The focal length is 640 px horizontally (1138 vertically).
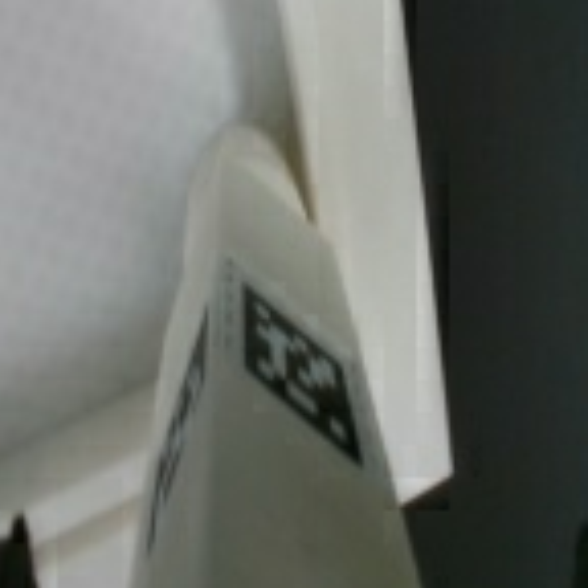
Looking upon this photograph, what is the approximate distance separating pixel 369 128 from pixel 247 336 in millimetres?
69

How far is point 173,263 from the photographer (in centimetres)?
18.8

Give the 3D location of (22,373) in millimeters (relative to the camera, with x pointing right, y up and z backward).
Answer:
(-80, -13, -188)

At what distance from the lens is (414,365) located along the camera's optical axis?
0.573 ft

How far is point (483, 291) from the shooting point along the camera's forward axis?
204 mm

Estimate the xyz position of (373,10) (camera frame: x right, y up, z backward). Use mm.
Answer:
(19, 38, -155)

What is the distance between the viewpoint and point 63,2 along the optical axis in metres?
0.170

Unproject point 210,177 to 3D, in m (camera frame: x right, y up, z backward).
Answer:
(-0.021, 0.017, -0.162)

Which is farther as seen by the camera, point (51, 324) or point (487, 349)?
point (487, 349)

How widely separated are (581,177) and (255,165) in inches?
4.10

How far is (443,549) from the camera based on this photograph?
21.9 centimetres

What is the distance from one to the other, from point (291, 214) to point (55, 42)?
0.074 meters

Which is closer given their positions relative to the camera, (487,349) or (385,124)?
(385,124)

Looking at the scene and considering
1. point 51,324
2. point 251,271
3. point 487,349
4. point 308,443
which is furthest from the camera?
point 487,349

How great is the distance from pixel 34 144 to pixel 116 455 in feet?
0.177

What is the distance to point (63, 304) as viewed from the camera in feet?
0.609

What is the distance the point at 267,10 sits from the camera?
178 mm

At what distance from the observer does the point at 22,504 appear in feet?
0.562

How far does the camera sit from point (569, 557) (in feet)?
0.744

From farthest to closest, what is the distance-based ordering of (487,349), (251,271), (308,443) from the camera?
(487,349)
(251,271)
(308,443)

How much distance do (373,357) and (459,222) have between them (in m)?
0.045

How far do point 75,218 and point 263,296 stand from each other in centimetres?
8.8

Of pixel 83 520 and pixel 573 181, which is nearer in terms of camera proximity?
pixel 83 520
